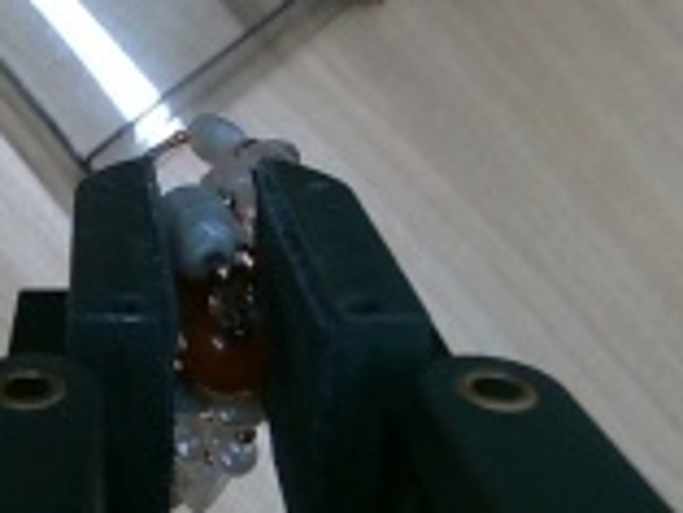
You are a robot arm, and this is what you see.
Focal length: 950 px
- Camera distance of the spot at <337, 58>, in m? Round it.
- about 0.25 meters
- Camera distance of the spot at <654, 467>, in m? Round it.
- about 0.26 meters
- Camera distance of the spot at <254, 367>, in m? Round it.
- about 0.09 meters
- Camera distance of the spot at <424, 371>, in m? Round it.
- about 0.08 meters
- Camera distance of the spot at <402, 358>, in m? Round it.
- about 0.08 meters
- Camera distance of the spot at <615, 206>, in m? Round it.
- about 0.27 meters
